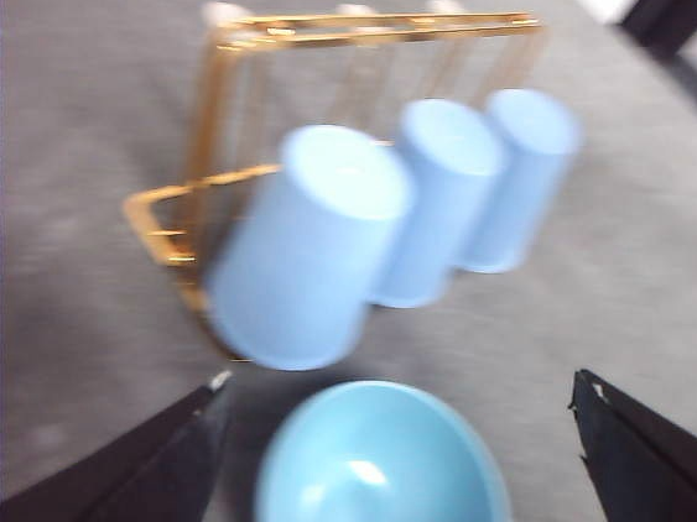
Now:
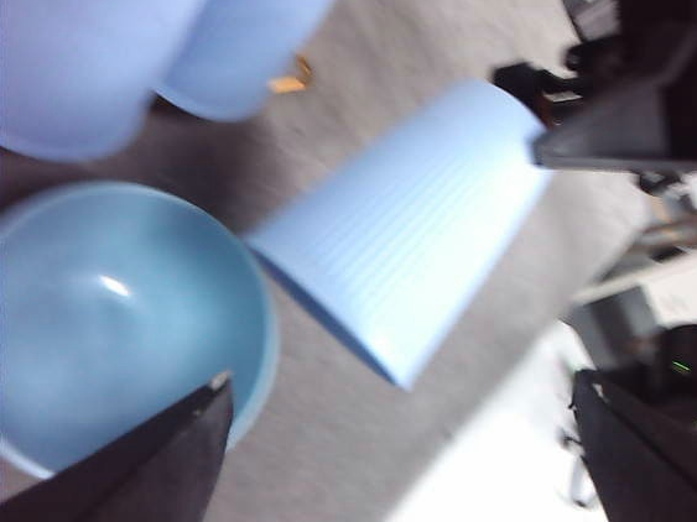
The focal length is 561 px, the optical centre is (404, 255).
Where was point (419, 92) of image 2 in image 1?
[577, 230]
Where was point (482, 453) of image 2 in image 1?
out of view
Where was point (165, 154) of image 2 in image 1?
[375, 343]
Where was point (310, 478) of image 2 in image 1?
out of view
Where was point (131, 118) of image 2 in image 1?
[354, 326]
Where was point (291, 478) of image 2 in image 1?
out of view
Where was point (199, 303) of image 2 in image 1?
[427, 474]
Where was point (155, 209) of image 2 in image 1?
[381, 396]
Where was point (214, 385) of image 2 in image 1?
on the gripper
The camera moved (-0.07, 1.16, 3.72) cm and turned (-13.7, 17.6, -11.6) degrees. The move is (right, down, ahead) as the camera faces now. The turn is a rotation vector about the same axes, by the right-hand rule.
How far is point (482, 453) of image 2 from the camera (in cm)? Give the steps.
In image 1: out of view, so can't triangulate
Estimated depth ≈ 43.0 cm
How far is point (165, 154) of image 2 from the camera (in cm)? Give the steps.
In image 1: (375, 343)
Lens distortion: small
Corrected for the turn = (375, 343) rotated by (13.7, -17.6, 11.6) degrees = (190, 183)
Disparity in y = 183 − 154 = 29 px
Pixels from centre = 183 − 255 = -72 px
Depth = (focal length × move down − pixels from centre × move ahead) / disparity = (561 × 1.16 − (-72) × 3.72) / 29 = (650.76 − (-267.84)) / 29 = 918.6 / 29 = 31.7 cm
